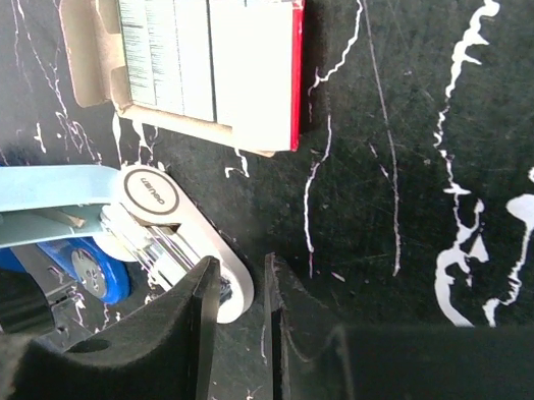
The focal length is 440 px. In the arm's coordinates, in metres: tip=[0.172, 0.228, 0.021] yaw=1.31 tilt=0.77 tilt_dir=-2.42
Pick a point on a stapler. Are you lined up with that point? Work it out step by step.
Stapler: pixel (11, 207)
Where the gripper would land if it went straight down: (256, 252)
Gap right in the picture ~ -0.041 m
Gap up in the picture ~ 0.028 m
Picture right, in the arm's axes = (cos(yaw), sin(yaw)) = (cos(1.31), sin(1.31)) = (0.258, 0.966)
Picture up, in the arm's axes = (-sin(yaw), cos(yaw)) = (-0.966, 0.258)
Move = gap right * picture right + gap up * picture up = -0.041 * (0.258, 0.966) + 0.028 * (-0.966, 0.258) = (-0.038, -0.032) m
Goal = tip + move = (0.172, 0.228) + (-0.038, -0.032) = (0.134, 0.196) m
Distance to move = sqrt((-0.038)**2 + (-0.032)**2) = 0.050 m
Lined up (within 0.02 m)? 0.050 >= 0.02, so no
